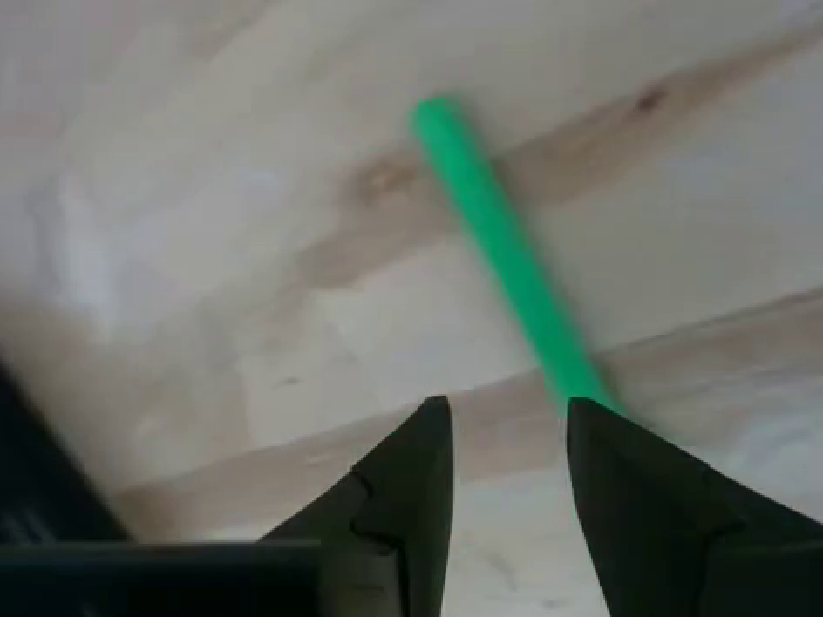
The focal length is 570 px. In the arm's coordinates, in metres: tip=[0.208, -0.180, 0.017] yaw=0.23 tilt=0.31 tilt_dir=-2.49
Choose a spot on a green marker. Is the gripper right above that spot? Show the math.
Green marker: pixel (499, 244)
Spot straight below the gripper: (526, 351)
Gap right in the picture ≈ -0.007 m
Gap up in the picture ≈ 0.025 m
Picture right, in the arm's axes = (cos(yaw), sin(yaw)) = (cos(0.23), sin(0.23)) = (0.974, 0.228)
Picture up, in the arm's axes = (-sin(yaw), cos(yaw)) = (-0.228, 0.974)
Move = gap right × picture right + gap up × picture up = -0.007 × (0.974, 0.228) + 0.025 × (-0.228, 0.974) = (-0.013, 0.023) m
New position = tip + move = (0.208, -0.180) + (-0.013, 0.023) = (0.195, -0.157) m
Distance to move = √((-0.013)² + 0.023²) = 0.026 m
Lined up (within 0.02 m)? 0.026 ≥ 0.02, so no
